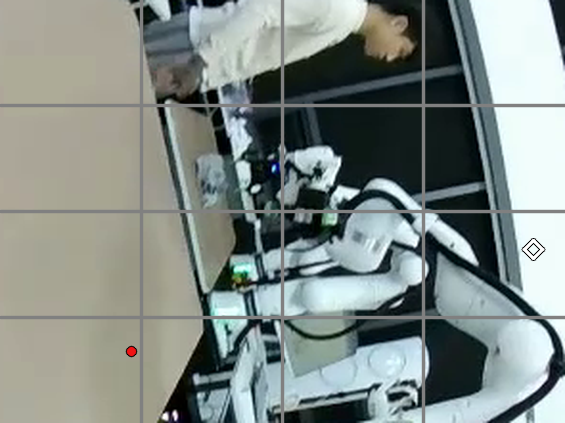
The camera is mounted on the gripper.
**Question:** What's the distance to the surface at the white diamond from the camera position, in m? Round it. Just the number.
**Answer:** 4.4

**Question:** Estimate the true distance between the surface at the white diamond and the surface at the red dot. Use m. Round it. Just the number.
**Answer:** 4.1

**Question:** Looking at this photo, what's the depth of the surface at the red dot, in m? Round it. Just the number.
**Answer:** 0.7

